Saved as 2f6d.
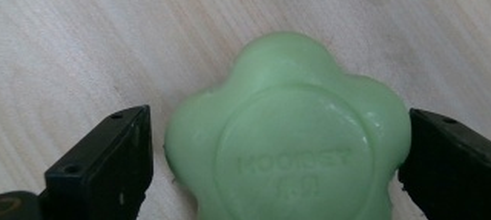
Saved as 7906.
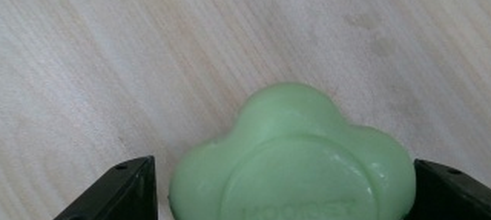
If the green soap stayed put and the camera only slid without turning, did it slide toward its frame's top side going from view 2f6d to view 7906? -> yes
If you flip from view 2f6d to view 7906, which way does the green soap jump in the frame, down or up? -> down
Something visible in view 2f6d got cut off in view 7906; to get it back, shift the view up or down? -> down
